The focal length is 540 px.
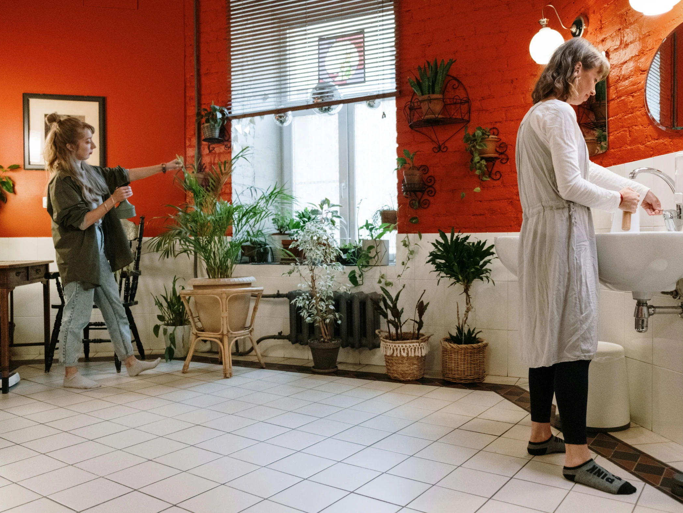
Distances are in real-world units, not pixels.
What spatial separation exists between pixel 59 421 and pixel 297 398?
119cm

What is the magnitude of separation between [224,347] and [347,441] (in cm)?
148

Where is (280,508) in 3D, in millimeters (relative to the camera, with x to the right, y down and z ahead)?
(-191, 793, 1716)

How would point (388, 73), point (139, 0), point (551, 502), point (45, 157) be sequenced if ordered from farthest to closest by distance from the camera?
point (139, 0), point (388, 73), point (45, 157), point (551, 502)

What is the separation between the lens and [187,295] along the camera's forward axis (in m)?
3.58

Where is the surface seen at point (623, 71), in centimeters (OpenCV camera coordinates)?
(141, -93, 268)

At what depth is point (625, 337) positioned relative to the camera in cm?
261

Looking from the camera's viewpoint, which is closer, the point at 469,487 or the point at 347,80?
the point at 469,487

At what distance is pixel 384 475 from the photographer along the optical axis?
77.1 inches

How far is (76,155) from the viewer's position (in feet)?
10.8

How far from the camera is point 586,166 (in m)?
1.91

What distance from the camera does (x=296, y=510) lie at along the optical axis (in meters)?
1.70

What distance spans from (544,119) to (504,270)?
5.83ft

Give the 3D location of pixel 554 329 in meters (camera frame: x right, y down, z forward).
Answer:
(0.72, 0.25, 1.83)

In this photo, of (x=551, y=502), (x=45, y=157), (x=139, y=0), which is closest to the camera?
(x=551, y=502)

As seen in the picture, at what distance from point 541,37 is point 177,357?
331 centimetres

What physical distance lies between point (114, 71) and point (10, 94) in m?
0.79

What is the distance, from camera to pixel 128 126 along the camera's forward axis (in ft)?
14.8

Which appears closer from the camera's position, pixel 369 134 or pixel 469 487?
pixel 469 487

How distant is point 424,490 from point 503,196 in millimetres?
2201

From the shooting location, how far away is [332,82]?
13.5 feet

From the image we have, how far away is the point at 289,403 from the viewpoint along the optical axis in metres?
2.95
